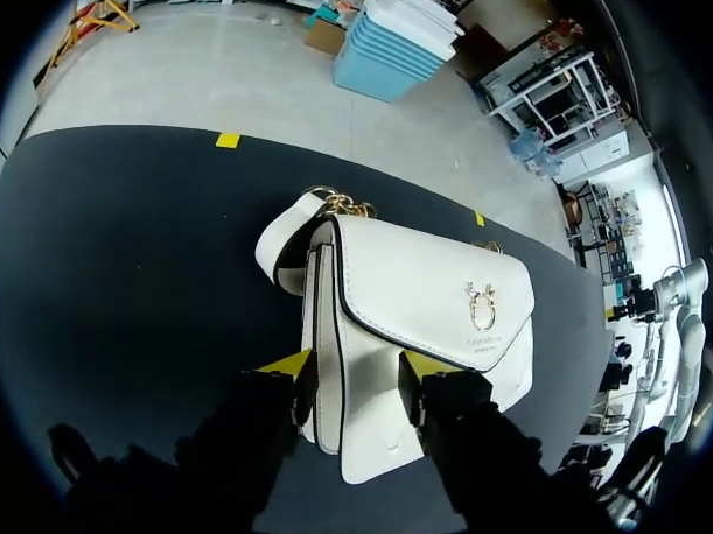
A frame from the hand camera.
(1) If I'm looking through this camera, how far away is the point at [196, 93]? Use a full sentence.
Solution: The estimated depth of the point at [196, 93] from the camera is 0.798 m.
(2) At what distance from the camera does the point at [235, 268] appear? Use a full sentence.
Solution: The distance from the camera to the point at [235, 268] is 0.133 m.
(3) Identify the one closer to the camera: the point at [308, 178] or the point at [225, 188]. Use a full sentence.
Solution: Of the point at [308, 178] and the point at [225, 188], the one in front from the camera's view is the point at [225, 188].
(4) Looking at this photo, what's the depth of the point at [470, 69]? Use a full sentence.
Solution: The point at [470, 69] sits 2.518 m from the camera.
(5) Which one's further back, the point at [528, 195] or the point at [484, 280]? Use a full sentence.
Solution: Checking the point at [528, 195] against the point at [484, 280], the farther from the camera turns out to be the point at [528, 195].
